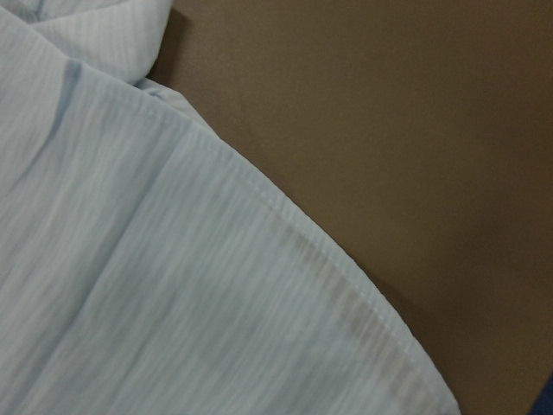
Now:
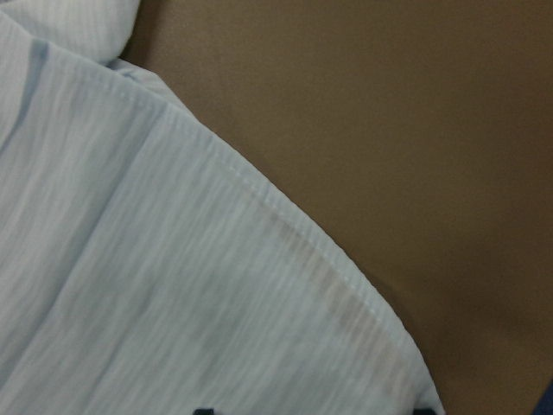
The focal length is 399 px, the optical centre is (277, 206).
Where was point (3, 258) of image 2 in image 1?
[36, 262]
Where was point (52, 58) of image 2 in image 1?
[85, 78]
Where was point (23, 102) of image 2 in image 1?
[56, 117]
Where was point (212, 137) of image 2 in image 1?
[232, 153]
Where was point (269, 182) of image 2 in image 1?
[285, 196]
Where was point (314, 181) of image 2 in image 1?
[328, 196]
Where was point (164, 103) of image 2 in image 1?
[189, 121]
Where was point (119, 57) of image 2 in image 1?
[146, 77]
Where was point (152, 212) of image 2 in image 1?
[176, 222]
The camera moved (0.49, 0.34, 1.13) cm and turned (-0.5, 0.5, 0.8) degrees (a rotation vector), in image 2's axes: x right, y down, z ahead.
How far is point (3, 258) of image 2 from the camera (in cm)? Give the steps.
In image 1: (36, 262)
Lens distortion: small
With the camera's turn undone = (36, 262) rotated by (0.5, -0.5, -0.8) degrees = (32, 262)
Parallax in x = 32 − 3 = 29 px
Pixels from centre = 32 − 277 = -245 px
Depth = (focal length × move right − pixels from centre × move ahead) ÷ parallax = (399 × 0.49 − (-245) × 1.13) ÷ 29 = (195.51 − (-276.85)) ÷ 29 = 472.36 ÷ 29 = 16.3 cm
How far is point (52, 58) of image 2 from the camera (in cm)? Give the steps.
In image 1: (85, 78)
Lens distortion: small
With the camera's turn undone = (85, 78) rotated by (0.5, -0.5, -0.8) degrees = (78, 76)
Parallax in x = 78 − 52 = 26 px
Pixels from centre = 78 − 277 = -199 px
Depth = (focal length × move right − pixels from centre × move ahead) ÷ parallax = (399 × 0.49 − (-199) × 1.13) ÷ 26 = (195.51 − (-224.87)) ÷ 26 = 420.38 ÷ 26 = 16.2 cm
